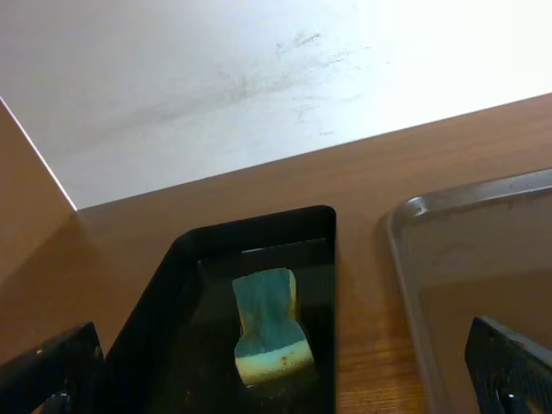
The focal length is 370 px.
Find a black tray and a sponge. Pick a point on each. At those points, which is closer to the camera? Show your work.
Black tray: at (171, 374), depth ≈ 31.4 cm
Sponge: at (274, 354), depth ≈ 26.7 cm
Comparison: 26.7 < 31.4
Closer to the camera: sponge
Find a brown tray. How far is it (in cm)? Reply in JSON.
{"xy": [523, 247], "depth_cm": 31.3}
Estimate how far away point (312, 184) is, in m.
0.525
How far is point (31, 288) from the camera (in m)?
0.524
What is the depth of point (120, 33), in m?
0.554
